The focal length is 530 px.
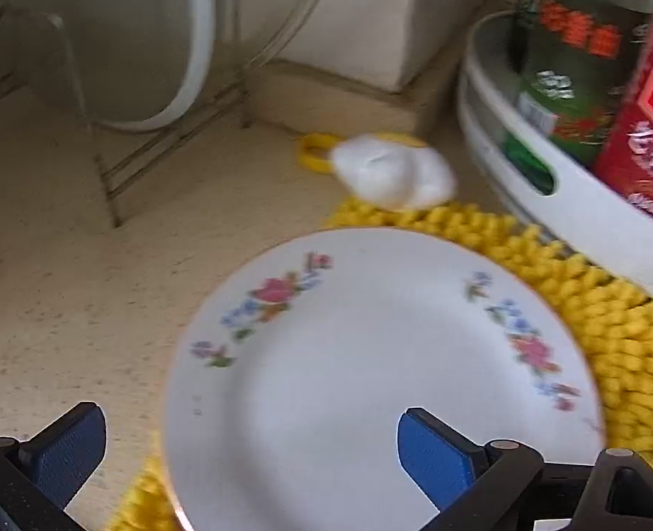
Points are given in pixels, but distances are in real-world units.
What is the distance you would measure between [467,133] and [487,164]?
30 mm

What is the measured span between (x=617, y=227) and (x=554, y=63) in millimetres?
90

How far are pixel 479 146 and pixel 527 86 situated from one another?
54 millimetres

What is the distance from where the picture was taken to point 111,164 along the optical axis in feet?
0.96

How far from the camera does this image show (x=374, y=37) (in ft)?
0.96

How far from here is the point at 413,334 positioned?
0.23 meters

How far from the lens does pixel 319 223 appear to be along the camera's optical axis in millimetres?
291

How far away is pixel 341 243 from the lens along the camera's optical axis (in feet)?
0.80

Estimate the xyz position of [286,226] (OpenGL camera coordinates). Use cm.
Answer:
(-2.1, 2.1, -28.7)

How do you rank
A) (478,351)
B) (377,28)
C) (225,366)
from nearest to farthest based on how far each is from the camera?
(225,366)
(478,351)
(377,28)

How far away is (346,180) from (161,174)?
11.6cm

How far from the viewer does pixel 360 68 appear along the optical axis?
0.31 metres

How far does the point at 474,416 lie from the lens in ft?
0.67

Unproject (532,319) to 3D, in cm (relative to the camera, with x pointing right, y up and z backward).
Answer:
(9.3, -2.3, -22.6)

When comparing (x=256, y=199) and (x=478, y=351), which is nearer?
(x=478, y=351)

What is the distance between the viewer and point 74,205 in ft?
0.93

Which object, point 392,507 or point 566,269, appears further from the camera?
point 566,269

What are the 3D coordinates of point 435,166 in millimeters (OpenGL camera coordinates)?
(56, 50, -263)

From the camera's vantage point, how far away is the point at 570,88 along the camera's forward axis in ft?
0.82

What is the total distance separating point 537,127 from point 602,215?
63 millimetres

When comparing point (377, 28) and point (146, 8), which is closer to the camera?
point (146, 8)

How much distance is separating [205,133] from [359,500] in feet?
0.81

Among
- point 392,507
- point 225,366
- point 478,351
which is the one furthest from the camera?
point 478,351
